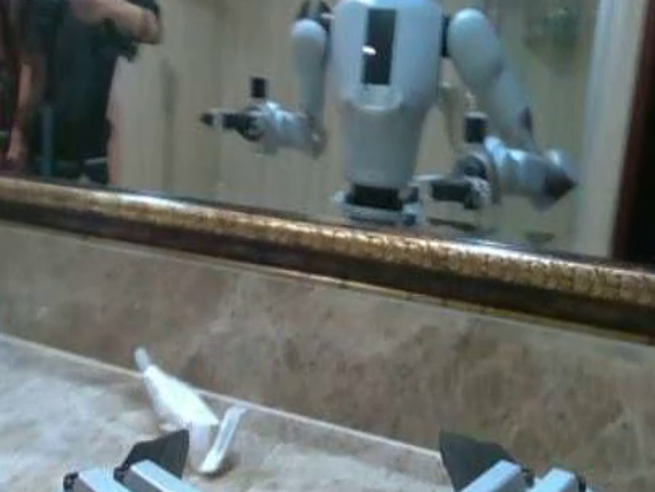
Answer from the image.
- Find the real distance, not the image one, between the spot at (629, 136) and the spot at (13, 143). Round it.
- 6 feet
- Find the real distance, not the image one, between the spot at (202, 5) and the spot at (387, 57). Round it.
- 6 feet
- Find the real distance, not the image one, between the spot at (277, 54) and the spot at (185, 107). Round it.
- 2 feet
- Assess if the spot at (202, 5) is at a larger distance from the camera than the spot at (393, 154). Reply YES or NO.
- YES
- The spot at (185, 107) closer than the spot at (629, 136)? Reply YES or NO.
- NO
